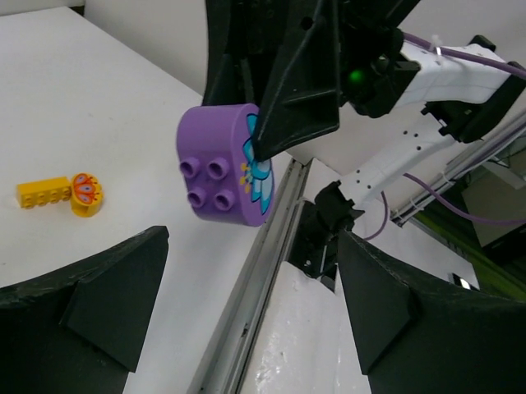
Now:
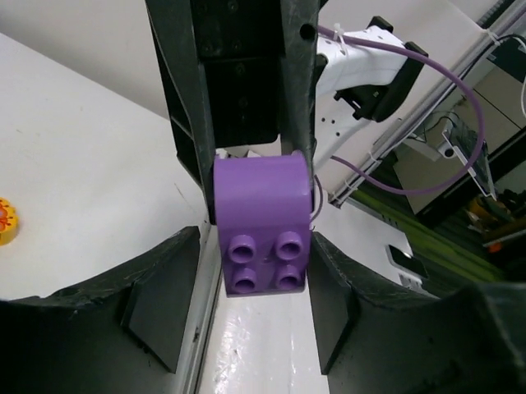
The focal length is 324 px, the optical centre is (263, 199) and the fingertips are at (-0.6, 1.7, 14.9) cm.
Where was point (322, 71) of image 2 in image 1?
[413, 77]
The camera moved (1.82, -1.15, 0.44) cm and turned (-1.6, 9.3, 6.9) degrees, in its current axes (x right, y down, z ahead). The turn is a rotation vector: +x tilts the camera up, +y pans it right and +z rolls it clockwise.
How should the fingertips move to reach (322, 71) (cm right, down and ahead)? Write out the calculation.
Same point in image 1: (413, 77)
Lens distortion: small
With the camera's turn undone = (413, 77) rotated by (1.6, -9.3, -6.9) degrees = (339, 60)
Shift in x = 339 - 322 = 17 px
Pixels from centre = 339 - 263 = 76 px
Depth = (focal length · move right - pixels from centre · move ahead) / shift = (324 · 1.82 - 76 · 0.44) / 17 = (589.68 - 33.44) / 17 = 556.24 / 17 = 32.7 cm
Right of the camera ≈ 6.1 cm
Down from the camera ≈ -13.2 cm
Offset = (right, down, depth) - fingertips = (6.1, -13.2, 32.7) - (-0.6, 1.7, 14.9) = (6.7, -14.9, 17.8) cm
Is that point where the fingertips would close? no
